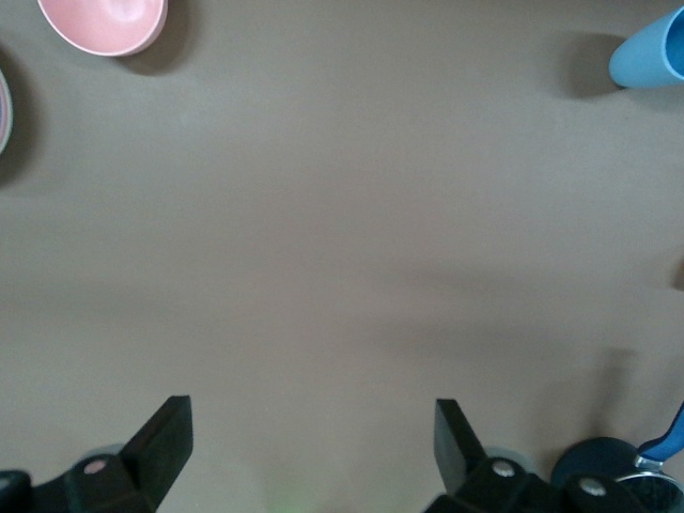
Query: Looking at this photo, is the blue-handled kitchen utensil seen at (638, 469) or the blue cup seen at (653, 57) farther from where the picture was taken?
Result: The blue-handled kitchen utensil
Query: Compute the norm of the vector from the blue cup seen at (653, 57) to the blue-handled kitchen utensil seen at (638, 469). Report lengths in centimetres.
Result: 53.2 centimeters
